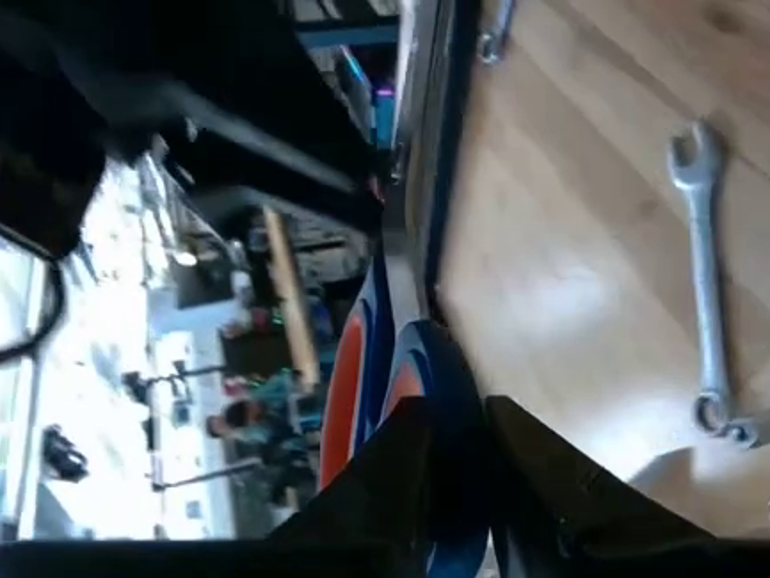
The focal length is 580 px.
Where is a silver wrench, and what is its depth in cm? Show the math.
Location: (696, 171)
Edges: (693, 158), (726, 437)
Size in pixels = sqrt((726 - 693)**2 + (437 - 158)**2) = 281 px
True size ~ 12.6 cm
Distance from the camera = focal length * true size / size in pixels = 580 * 12.6 / 281 = 26.0 cm
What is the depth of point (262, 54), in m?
0.151
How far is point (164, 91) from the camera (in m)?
0.149
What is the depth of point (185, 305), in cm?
413.9
